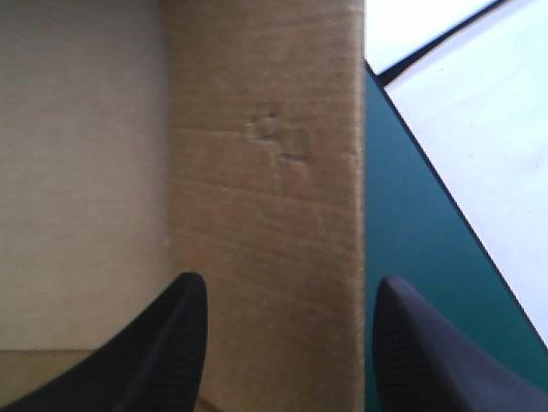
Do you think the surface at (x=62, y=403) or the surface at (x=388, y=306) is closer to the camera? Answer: the surface at (x=62, y=403)
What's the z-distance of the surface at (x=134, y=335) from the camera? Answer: 9.1 cm
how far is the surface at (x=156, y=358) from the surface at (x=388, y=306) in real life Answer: 4.9 cm
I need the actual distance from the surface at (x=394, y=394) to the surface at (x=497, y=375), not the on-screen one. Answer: 3.0 cm
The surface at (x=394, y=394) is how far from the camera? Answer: 10.6 cm
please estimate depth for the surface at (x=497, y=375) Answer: 8.0 cm
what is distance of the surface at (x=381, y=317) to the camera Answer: 11.4 cm
